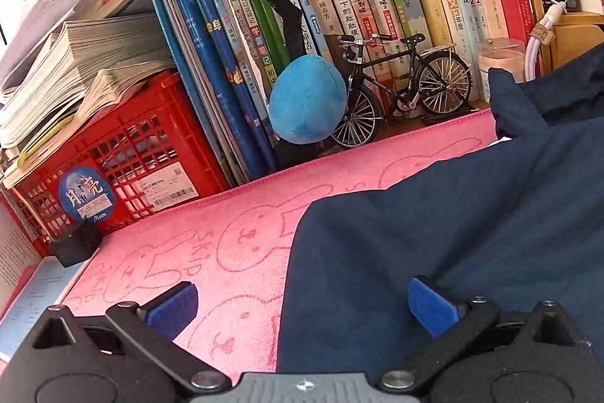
If the image is given a quarter turn clockwise, would the blue plush ball end up below or above the model bicycle?
above
Asked which side of the blue plush ball the model bicycle is on, which answer would be a lie, right or left?
left
